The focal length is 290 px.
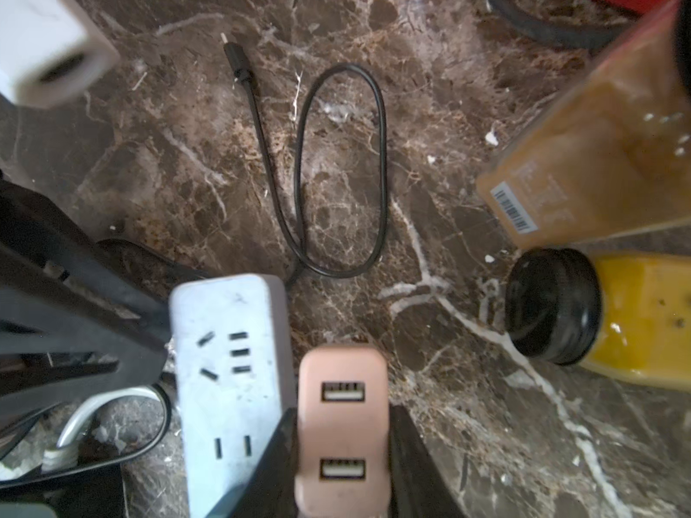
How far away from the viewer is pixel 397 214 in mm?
149

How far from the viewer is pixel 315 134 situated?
15.5 centimetres

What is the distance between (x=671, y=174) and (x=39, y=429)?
0.279m

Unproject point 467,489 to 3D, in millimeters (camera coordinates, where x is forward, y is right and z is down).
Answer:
(139, 58, 103)

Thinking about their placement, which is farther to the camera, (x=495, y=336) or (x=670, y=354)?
(x=495, y=336)

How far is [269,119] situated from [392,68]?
0.231 feet

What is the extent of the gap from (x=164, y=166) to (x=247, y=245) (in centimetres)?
6.5

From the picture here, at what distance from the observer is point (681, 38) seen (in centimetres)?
5.2

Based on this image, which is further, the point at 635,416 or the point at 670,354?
the point at 635,416

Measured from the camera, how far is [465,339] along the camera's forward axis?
0.469 feet

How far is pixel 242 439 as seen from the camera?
119 millimetres

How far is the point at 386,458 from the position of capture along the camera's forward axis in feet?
0.257

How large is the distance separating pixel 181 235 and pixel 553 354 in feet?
0.589

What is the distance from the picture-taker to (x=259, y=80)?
16.0 centimetres

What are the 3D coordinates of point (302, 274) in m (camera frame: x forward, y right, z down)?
(0.152, -0.022, 0.008)

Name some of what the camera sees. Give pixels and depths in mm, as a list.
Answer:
- strip (228, 359): 121 mm

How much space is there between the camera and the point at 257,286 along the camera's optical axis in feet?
0.399

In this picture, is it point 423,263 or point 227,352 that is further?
point 423,263
